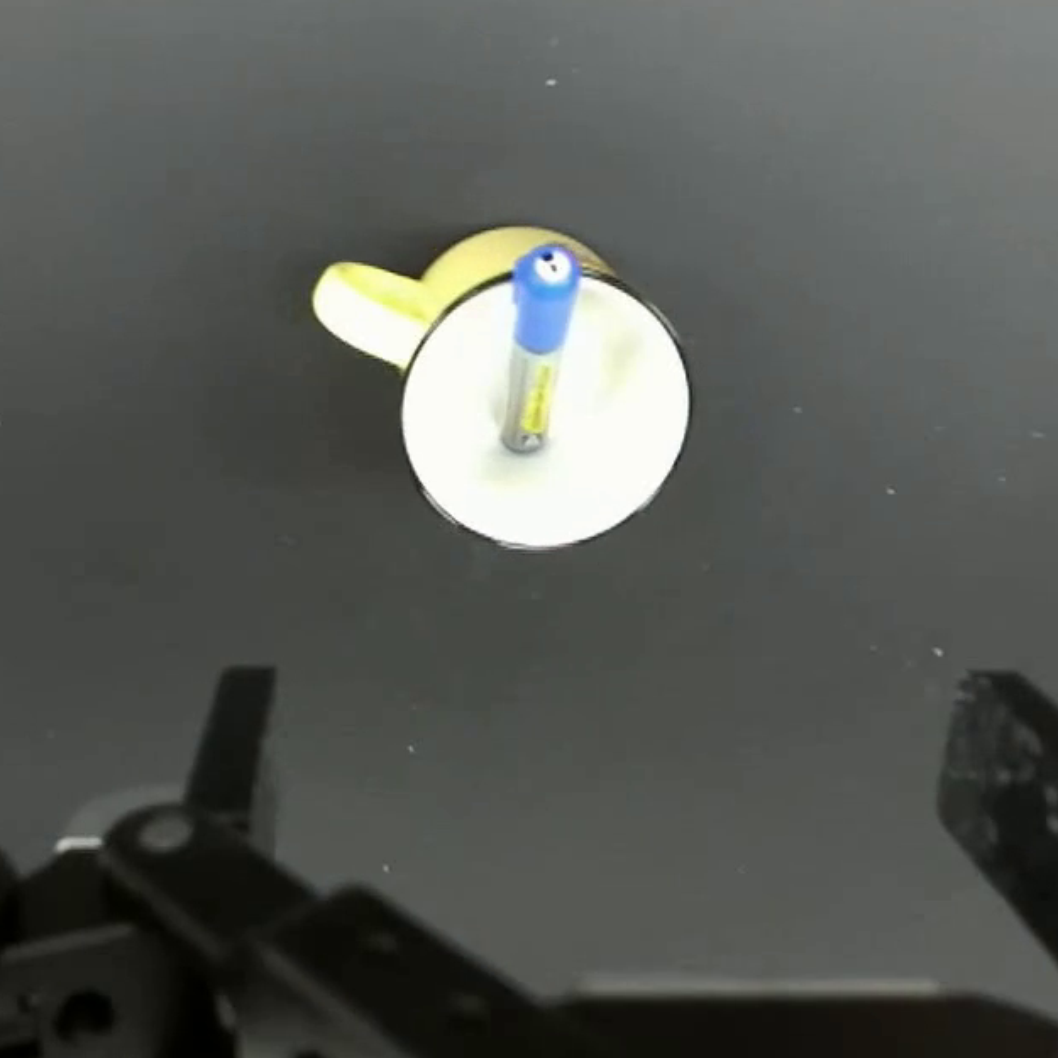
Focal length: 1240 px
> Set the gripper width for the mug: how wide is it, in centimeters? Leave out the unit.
8.5
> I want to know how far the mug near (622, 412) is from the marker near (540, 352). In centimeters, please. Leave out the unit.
3.6
